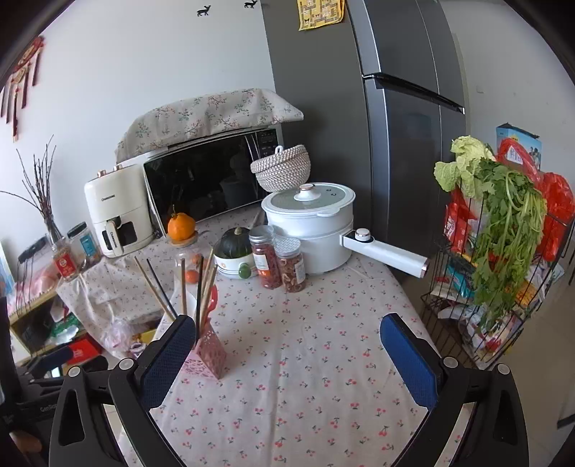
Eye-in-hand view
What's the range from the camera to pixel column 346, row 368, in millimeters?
333 mm
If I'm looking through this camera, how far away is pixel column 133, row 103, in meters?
0.596 m
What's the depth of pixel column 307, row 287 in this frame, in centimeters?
52.9 cm
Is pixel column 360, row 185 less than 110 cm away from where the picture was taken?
Yes
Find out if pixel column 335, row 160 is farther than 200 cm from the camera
No
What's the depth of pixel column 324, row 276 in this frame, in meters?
0.554 m
